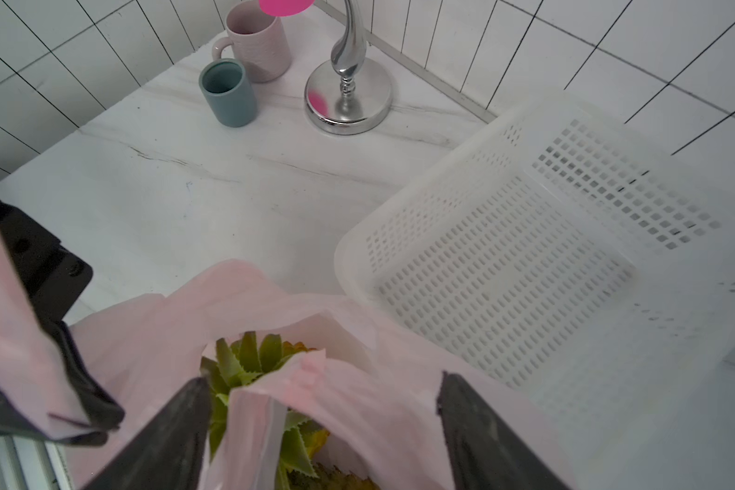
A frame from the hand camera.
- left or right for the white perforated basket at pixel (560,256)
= right
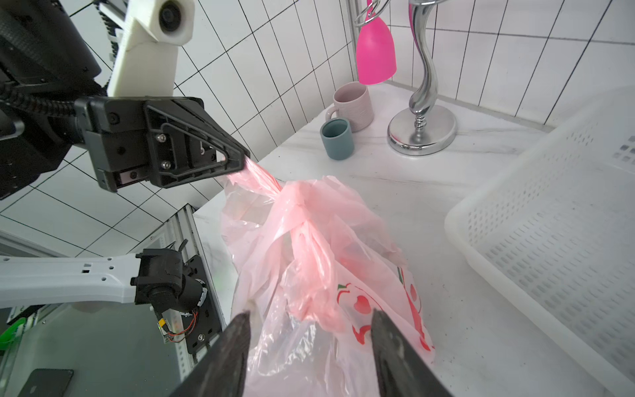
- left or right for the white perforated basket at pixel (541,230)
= right
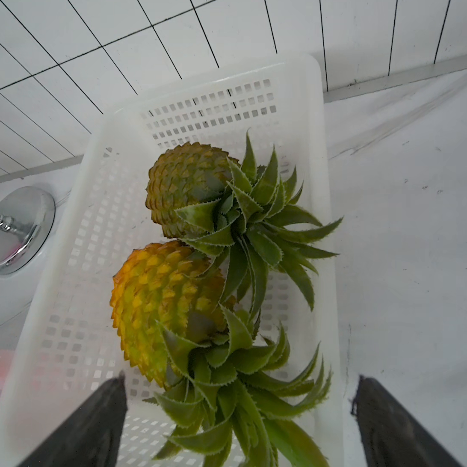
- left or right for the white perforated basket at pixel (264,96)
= right
